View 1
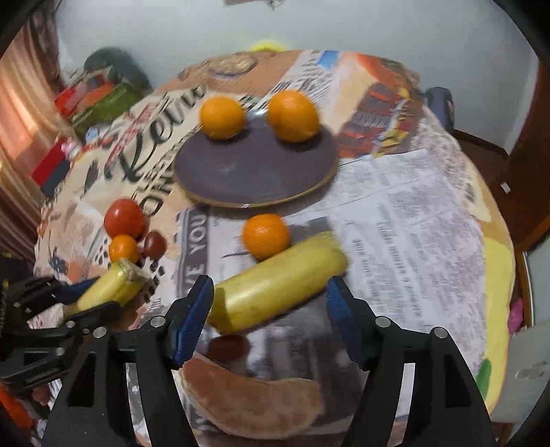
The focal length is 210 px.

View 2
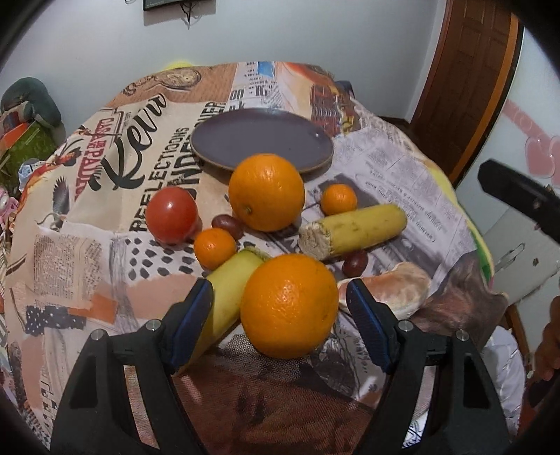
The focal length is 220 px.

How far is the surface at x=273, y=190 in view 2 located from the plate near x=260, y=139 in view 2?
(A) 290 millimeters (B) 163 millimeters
(B)
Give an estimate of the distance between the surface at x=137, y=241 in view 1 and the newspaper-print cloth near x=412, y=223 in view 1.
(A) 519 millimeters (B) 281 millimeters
(B)
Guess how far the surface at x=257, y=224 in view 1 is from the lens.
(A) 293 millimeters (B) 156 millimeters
(B)
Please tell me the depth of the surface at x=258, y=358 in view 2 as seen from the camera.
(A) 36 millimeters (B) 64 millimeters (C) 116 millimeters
(C)
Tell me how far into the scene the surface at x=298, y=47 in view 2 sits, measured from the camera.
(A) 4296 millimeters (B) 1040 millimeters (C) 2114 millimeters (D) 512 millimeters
(B)
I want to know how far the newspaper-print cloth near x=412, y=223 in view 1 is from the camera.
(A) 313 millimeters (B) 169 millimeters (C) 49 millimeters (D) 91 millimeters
(B)
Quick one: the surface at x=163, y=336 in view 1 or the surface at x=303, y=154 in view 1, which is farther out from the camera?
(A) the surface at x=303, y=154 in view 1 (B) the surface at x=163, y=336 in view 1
(A)
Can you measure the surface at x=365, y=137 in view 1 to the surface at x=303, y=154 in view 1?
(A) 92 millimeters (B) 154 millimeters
(A)
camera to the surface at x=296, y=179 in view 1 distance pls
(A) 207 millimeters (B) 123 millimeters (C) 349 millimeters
(A)
